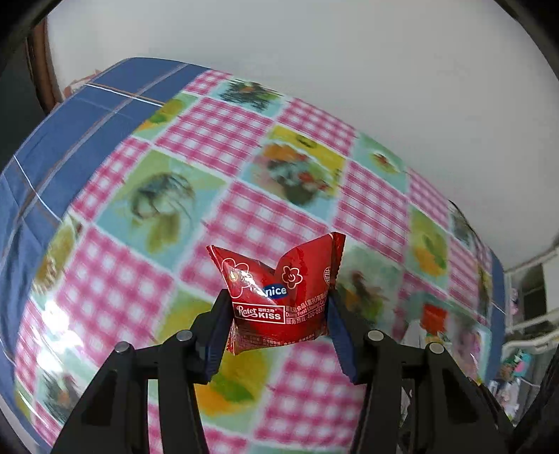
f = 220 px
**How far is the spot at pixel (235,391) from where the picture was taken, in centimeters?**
15 cm

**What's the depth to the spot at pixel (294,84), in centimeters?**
32 cm

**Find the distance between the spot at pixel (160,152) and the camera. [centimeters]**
22 cm

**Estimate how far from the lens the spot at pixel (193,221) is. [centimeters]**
21 cm

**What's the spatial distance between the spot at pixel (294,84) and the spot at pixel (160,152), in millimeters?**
250 mm

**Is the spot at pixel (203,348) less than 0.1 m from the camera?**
yes

